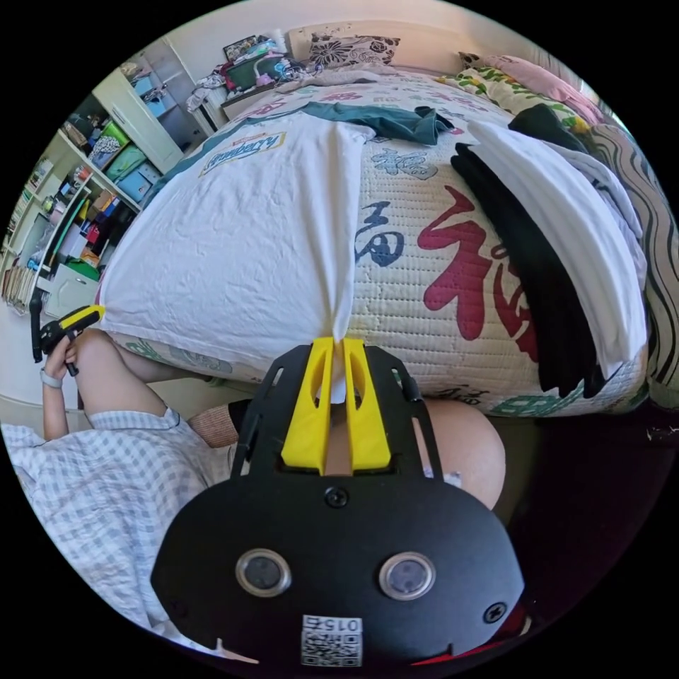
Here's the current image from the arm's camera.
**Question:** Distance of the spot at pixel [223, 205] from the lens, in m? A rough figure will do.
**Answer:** approximately 0.20m

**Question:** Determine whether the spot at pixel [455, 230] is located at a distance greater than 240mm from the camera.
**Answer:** no

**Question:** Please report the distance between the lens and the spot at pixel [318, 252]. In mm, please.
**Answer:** approximately 155mm

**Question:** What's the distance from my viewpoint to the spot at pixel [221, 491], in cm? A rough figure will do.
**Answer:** approximately 4cm

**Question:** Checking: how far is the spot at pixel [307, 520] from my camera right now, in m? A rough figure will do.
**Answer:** approximately 0.04m

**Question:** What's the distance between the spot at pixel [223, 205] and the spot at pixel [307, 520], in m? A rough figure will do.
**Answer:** approximately 0.31m

